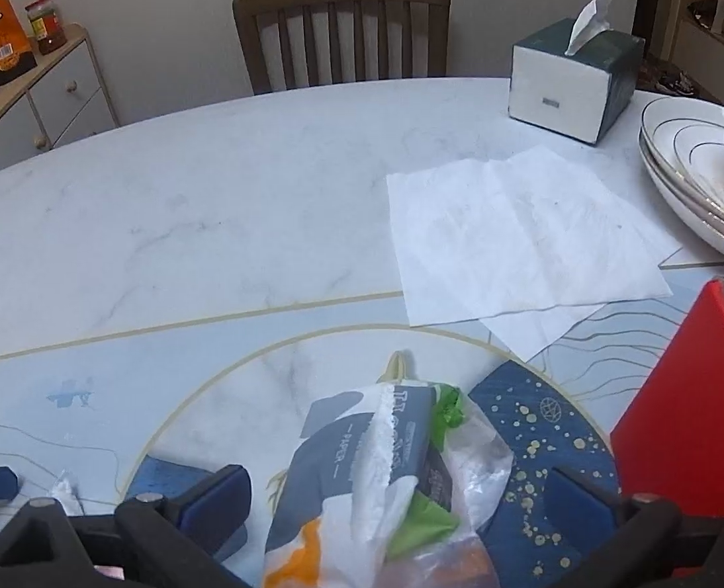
Prompt: Which one's nearer, the round marble-look table @ (x=211, y=221) or the wooden slat-back chair @ (x=340, y=26)?
Response: round marble-look table

Prompt: Would you say pixel (x=623, y=428) lies more than 10 cm from where the camera is? Answer yes or no.
Response: yes

Prompt: camera to pixel (x=443, y=67) longer than camera to the low sideboard @ (x=46, y=89)? Answer yes or no.
Response: yes

Prompt: Could you work out the distance between the low sideboard @ (x=46, y=89) and the round marble-look table @ (x=211, y=221) (cm)? No need to be exact.
Response: 75

Prompt: How far is pixel (x=482, y=122) from where the picture was taken (cm)? No need to be exact.
Response: 41

Prompt: Determine whether pixel (x=496, y=63) or pixel (x=423, y=198) is closer to the camera.
Response: pixel (x=423, y=198)

